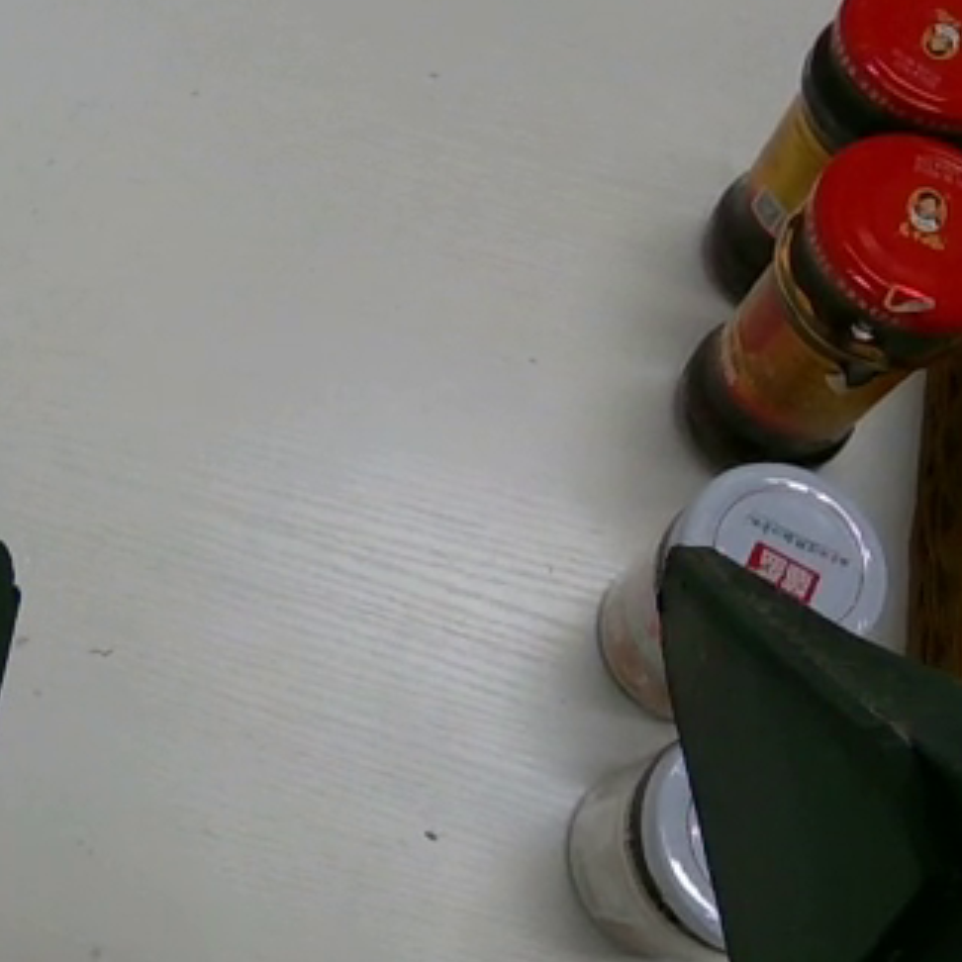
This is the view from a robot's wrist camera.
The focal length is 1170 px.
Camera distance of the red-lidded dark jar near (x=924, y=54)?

~36.4cm

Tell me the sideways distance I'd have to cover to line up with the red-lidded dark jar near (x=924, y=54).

Right by 17.7cm

